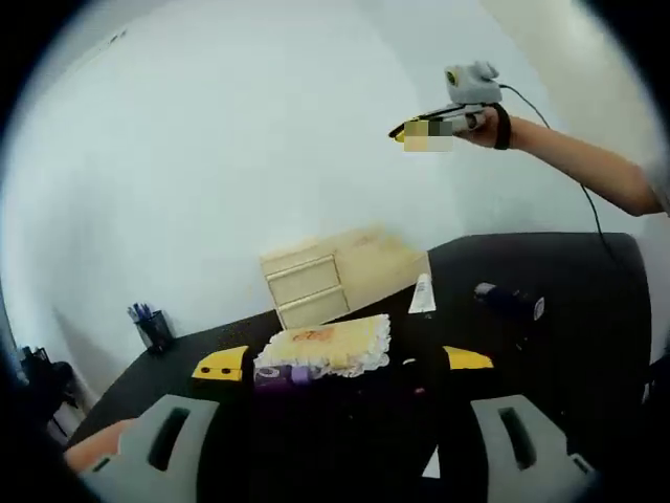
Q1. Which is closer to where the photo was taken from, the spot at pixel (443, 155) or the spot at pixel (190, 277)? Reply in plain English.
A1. The spot at pixel (190, 277), it seems.

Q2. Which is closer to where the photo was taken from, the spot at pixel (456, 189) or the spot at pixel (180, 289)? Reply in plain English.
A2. The spot at pixel (180, 289), it seems.

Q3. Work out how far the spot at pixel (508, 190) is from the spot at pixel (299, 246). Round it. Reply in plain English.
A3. 0.69 meters or so.

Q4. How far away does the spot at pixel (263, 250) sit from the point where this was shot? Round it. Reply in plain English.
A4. It's roughly 0.57 meters from the lens.

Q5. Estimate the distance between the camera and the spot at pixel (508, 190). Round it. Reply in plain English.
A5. 0.55 meters or so.

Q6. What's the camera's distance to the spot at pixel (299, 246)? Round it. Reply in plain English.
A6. It's 0.60 meters away.

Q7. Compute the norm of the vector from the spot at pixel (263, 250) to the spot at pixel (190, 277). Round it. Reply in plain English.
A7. Around 0.22 meters, point to point.

